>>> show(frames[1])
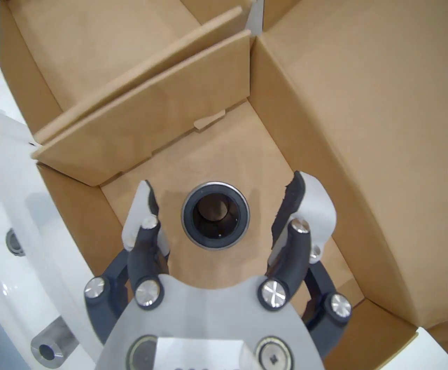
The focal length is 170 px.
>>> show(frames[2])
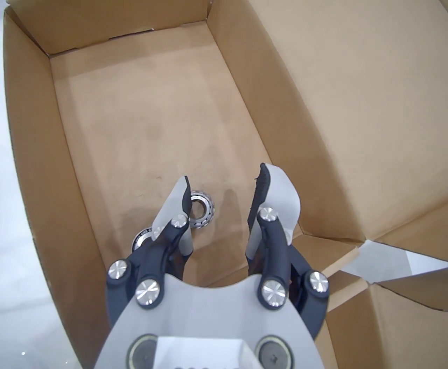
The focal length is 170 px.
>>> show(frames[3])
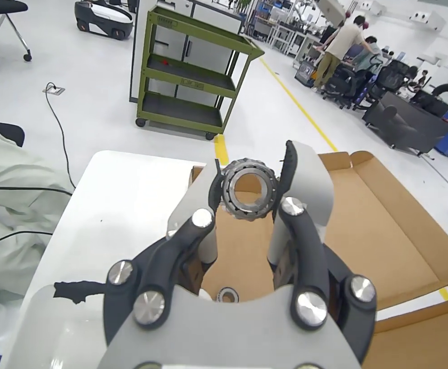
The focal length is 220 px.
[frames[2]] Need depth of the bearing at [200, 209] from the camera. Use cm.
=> 16 centimetres.
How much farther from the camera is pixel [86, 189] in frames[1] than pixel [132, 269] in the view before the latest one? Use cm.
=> 9 centimetres.
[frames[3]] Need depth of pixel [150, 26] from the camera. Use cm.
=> 106 centimetres.
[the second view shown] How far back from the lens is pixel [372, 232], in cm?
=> 12 centimetres.
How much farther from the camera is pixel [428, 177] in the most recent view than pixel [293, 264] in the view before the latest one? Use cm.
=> 219 centimetres.
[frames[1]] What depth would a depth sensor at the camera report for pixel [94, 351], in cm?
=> 18 centimetres.
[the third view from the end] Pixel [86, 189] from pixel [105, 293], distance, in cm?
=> 13 centimetres.
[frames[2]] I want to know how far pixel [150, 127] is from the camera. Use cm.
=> 17 centimetres.
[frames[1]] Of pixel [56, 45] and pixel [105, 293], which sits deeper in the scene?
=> Pixel [56, 45].
